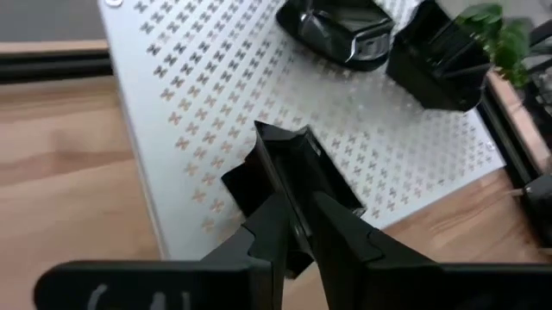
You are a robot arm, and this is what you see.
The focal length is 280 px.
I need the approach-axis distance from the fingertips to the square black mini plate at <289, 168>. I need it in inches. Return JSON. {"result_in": 1.4}
